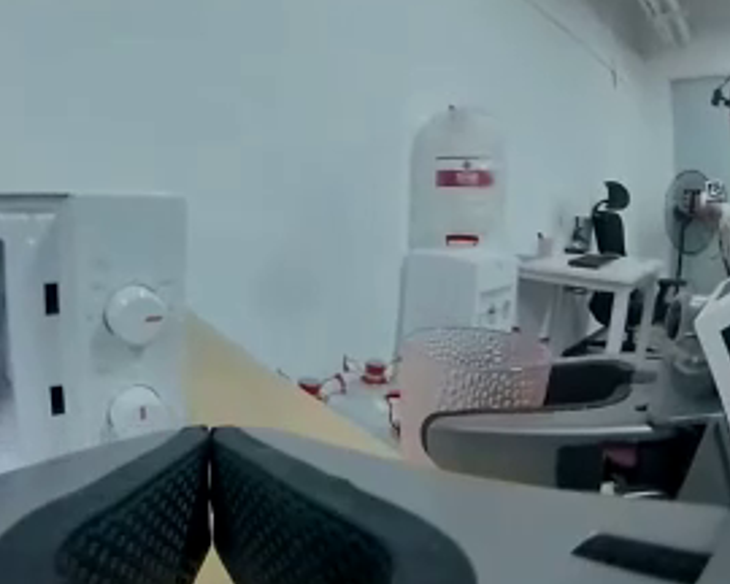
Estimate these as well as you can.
How far is the spot at (160, 168) from where the picture was taken?
A) 1.3 feet
B) 0.6 feet
C) 2.8 feet
D) 6.1 feet

C

From the camera, how far is the spot at (558, 325)?
A) 18.0 feet
B) 8.4 feet

B

Less than 2 feet between the lens and the spot at (301, 58)?
A) No
B) Yes

A

In this image, which is closer: the spot at (428, 160) or the spot at (352, 9)?
A) the spot at (352, 9)
B) the spot at (428, 160)

A

Give me the depth of the spot at (377, 1).
A) 7.8 feet
B) 4.2 feet

B

Measure the straight-line distance from the spot at (558, 325) to the spot at (352, 9).
A) 3.1 feet
B) 6.9 feet

B

From the camera's point of view, is the spot at (377, 141) more than 6 feet away?
A) Yes
B) No

B

